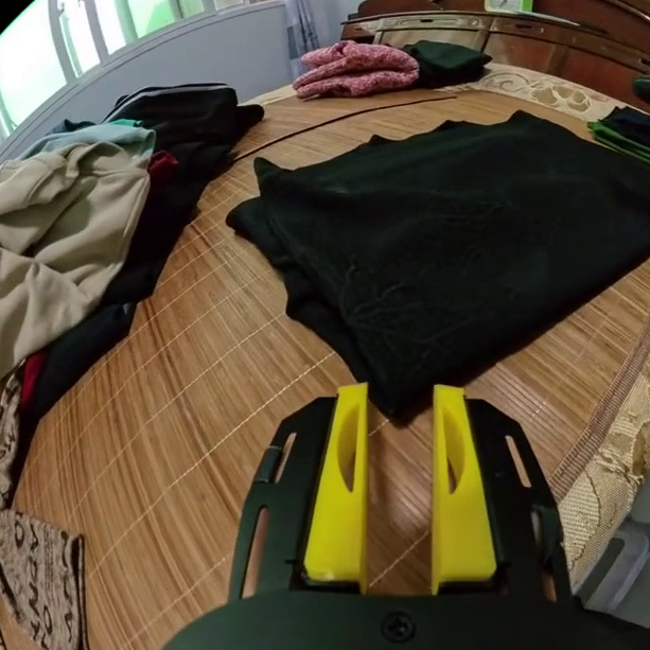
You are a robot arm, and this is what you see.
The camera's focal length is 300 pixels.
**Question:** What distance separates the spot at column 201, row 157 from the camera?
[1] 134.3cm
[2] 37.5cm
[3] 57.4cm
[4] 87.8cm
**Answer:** 3

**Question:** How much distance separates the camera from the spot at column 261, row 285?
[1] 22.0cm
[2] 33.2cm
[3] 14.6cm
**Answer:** 2

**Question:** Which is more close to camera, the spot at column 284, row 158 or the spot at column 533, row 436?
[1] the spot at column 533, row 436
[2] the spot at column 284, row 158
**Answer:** 1

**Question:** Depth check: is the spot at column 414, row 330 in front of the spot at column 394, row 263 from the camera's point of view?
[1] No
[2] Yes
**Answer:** 2

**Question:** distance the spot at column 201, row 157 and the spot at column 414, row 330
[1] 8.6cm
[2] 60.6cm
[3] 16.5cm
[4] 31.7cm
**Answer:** 2

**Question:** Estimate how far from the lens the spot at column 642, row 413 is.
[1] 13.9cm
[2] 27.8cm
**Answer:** 1

